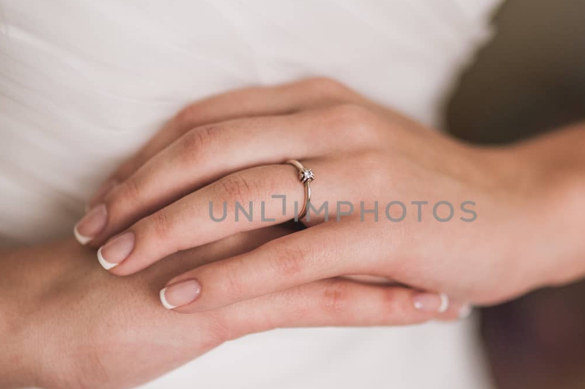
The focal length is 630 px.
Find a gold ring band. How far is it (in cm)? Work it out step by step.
Pixel: (306, 183)
Edges: (300, 161), (305, 218)
Apparent size = √((305 − 300)² + (218 − 161)²) = 57 px
Physical size ≈ 1.7 cm
Depth = focal length × physical size ÷ apparent size = 630 × 1.7 ÷ 57 = 18.8 cm
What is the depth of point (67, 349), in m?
0.19
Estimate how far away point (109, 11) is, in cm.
17.8
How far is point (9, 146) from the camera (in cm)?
19.7
